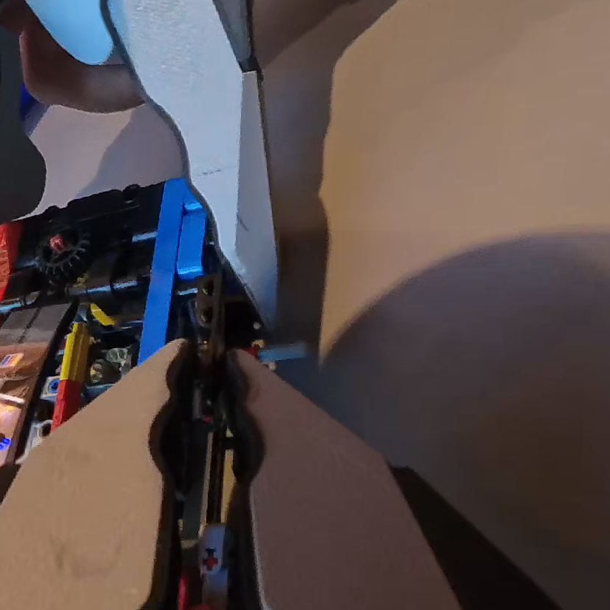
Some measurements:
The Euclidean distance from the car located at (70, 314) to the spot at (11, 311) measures 1 in.
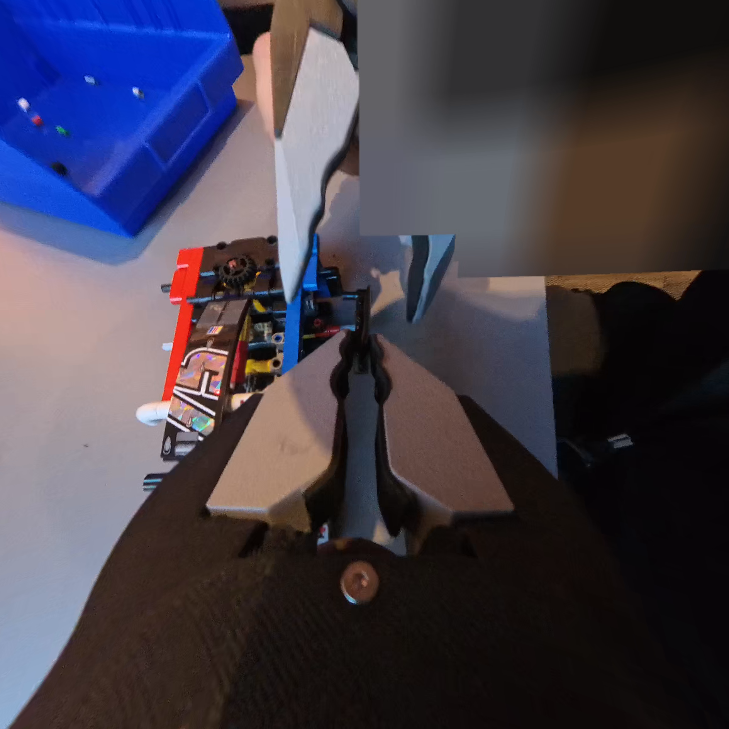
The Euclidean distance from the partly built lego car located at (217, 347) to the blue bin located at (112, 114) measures 15 in.
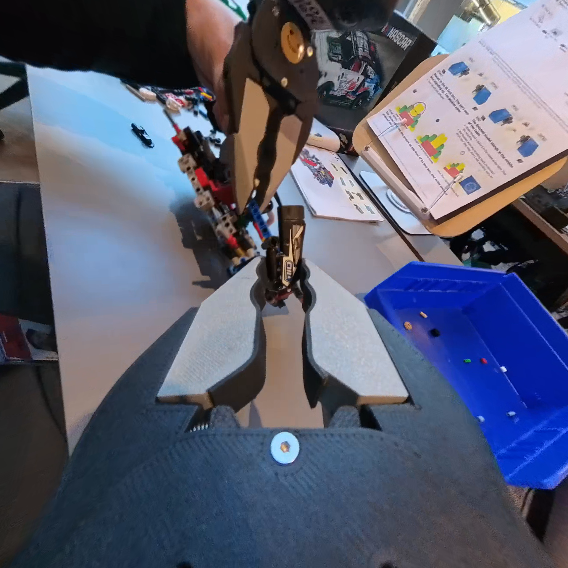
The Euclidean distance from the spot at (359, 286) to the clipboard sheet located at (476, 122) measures 16 in.
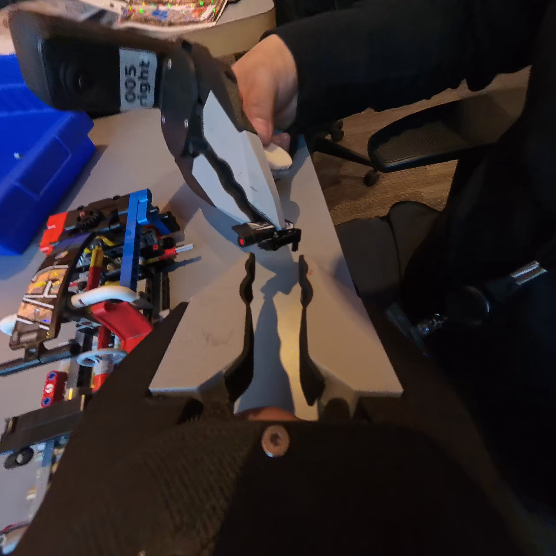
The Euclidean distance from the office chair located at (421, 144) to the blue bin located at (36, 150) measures 17 in.
